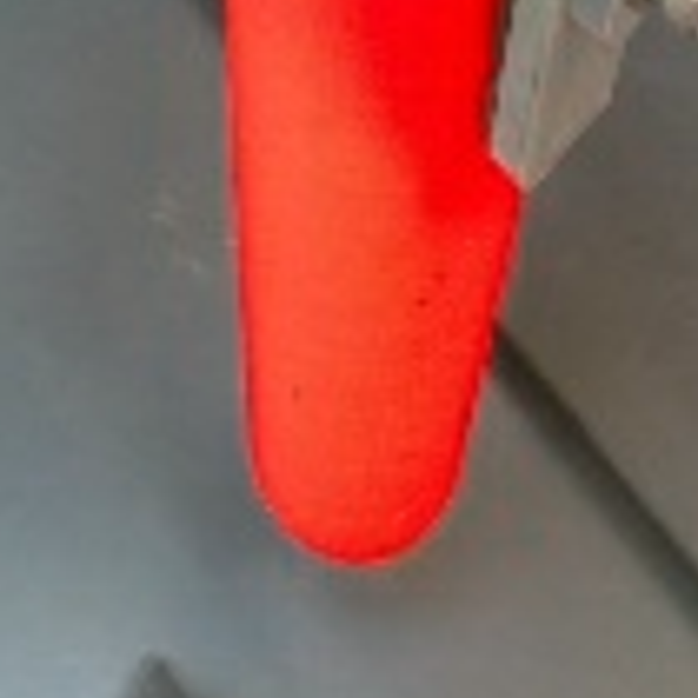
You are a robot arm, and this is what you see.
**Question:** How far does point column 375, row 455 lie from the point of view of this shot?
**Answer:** I'd estimate 21 cm.

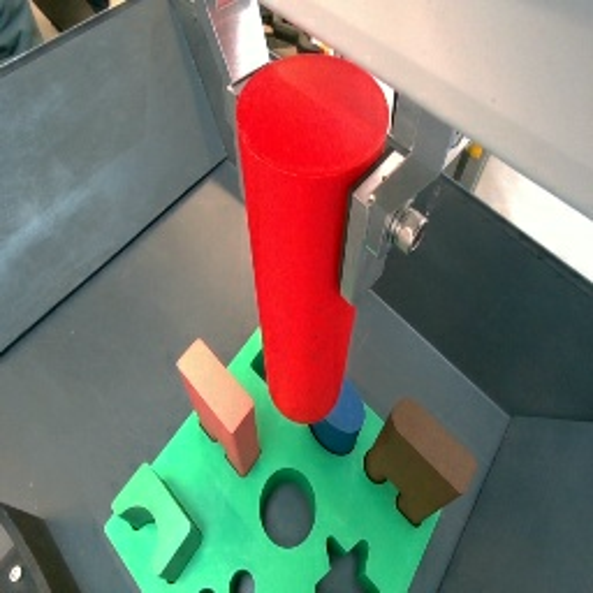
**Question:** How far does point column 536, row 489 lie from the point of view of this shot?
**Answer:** I'd estimate 35 cm.

